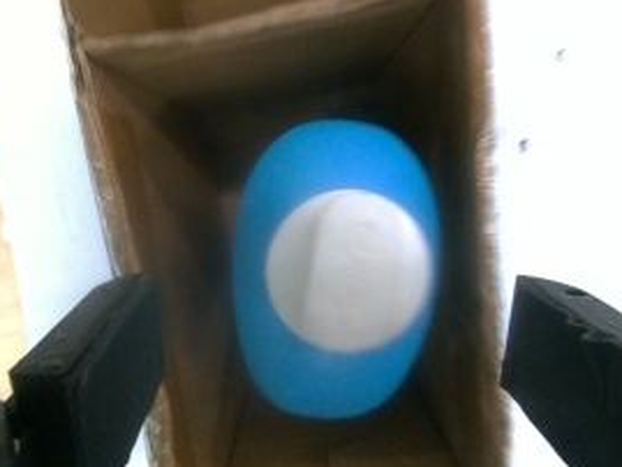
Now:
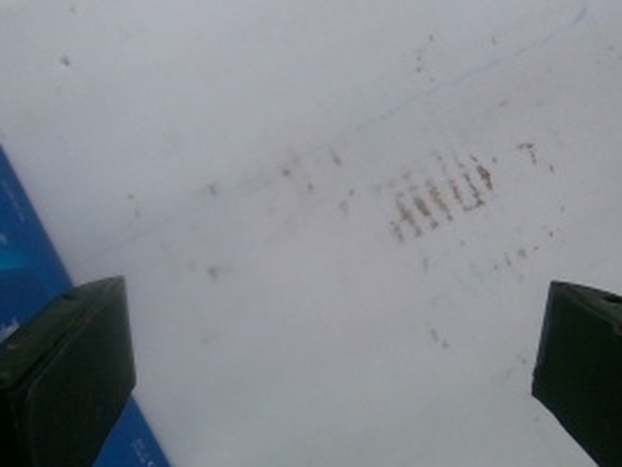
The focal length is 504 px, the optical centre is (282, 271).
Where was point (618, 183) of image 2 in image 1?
out of view
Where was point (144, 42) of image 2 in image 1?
out of view
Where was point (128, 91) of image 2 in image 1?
out of view
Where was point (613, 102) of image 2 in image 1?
out of view
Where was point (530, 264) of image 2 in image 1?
out of view
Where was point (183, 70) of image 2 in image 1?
out of view
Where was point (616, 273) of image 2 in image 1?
out of view
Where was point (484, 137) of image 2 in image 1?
out of view
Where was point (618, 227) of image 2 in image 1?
out of view
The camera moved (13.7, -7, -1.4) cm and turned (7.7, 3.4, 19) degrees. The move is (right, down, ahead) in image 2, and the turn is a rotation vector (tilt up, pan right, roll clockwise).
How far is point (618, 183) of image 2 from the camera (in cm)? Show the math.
Same point in image 1: out of view, so can't triangulate
Estimated depth ≈ 32.2 cm
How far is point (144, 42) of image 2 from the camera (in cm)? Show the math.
Same point in image 1: out of view, so can't triangulate
Estimated depth ≈ 30.7 cm
